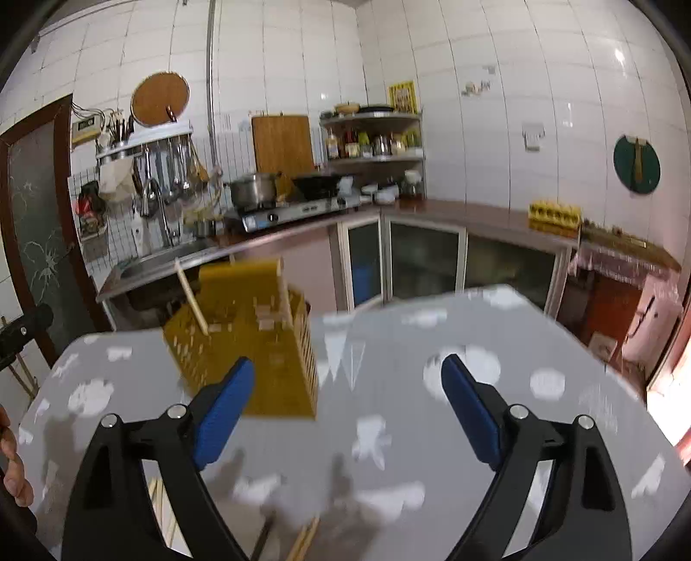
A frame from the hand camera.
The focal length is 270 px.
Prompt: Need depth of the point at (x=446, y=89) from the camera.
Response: 139.6 cm.

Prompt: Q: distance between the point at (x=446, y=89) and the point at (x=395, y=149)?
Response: 62.0 cm.

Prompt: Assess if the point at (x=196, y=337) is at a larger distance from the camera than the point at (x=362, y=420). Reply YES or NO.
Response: NO.

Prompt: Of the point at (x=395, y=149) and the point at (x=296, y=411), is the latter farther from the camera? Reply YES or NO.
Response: NO.

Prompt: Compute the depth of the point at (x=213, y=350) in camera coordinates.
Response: 23.7 cm.

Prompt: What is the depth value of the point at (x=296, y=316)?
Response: 24.8 cm.

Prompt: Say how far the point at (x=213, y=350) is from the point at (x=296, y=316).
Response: 9.3 cm.

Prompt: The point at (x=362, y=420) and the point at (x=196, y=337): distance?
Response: 19.9 cm.

